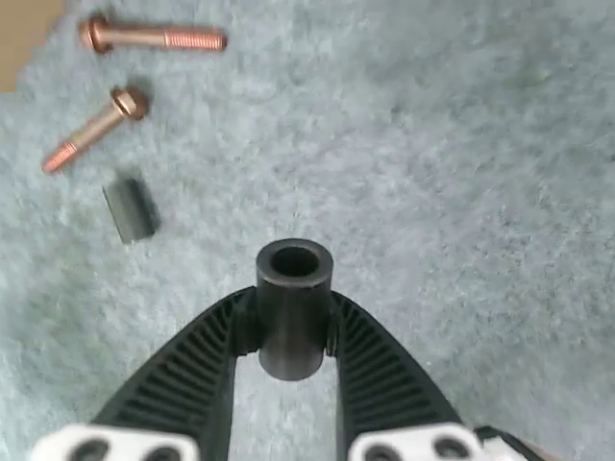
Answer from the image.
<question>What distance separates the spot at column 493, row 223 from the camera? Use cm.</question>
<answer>Approximately 22.8 centimetres</answer>
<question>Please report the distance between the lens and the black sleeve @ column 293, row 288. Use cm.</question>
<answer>Approximately 10.5 centimetres</answer>
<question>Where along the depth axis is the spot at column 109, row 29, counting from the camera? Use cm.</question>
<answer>Approximately 22.5 centimetres</answer>
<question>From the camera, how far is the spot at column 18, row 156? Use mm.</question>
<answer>Approximately 259 millimetres</answer>
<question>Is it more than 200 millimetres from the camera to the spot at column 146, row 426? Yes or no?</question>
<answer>No</answer>
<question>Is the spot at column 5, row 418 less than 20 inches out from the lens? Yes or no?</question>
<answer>Yes</answer>
